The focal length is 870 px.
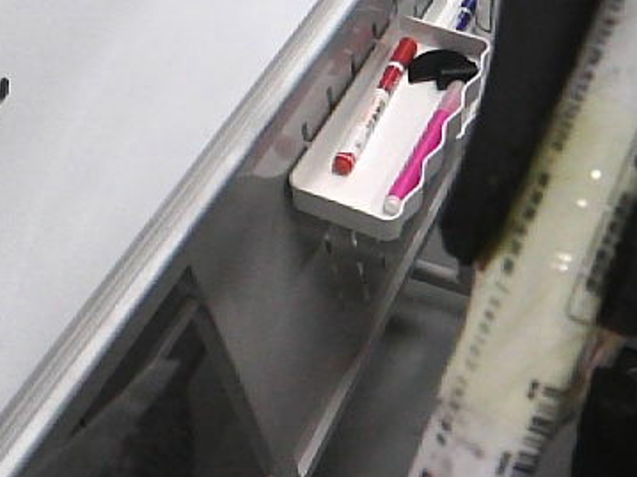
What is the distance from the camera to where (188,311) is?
51.5 centimetres

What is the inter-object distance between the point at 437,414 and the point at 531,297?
1.8cm

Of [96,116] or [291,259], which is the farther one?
[291,259]

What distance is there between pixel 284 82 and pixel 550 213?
1.225 feet

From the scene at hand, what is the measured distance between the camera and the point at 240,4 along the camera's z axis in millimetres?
452

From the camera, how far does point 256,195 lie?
1.855ft

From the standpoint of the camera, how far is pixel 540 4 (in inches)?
4.08

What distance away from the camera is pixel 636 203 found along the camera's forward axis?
0.10 metres

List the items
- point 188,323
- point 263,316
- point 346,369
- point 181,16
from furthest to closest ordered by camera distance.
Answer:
point 346,369
point 263,316
point 188,323
point 181,16

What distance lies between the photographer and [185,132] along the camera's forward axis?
421 millimetres

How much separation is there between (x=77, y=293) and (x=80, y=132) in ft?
0.23

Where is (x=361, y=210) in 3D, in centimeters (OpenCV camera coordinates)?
(2.8, -1.9, 58.5)

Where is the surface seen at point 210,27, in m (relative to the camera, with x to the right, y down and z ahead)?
(-0.054, -0.106, 0.438)

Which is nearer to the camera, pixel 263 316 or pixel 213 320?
pixel 213 320

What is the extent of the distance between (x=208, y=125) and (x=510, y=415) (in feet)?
1.14

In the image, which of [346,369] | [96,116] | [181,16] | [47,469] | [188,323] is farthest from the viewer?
[346,369]

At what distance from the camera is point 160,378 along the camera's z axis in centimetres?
10.5

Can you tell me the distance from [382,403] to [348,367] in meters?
0.47

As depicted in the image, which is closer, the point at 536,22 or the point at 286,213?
the point at 536,22

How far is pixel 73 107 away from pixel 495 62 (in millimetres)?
310

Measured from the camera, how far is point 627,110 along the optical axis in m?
0.10

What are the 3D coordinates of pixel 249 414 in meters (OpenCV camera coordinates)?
(-0.047, 0.122, 0.627)

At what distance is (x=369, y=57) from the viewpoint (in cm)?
67.4
